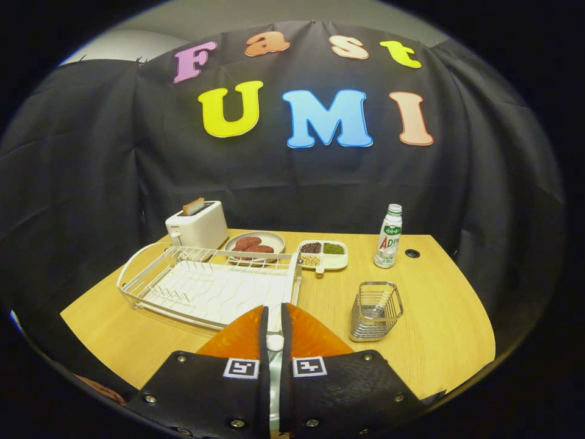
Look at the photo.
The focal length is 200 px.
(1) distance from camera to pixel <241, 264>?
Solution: 21.1 in
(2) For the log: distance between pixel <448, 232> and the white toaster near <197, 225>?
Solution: 41.6 in
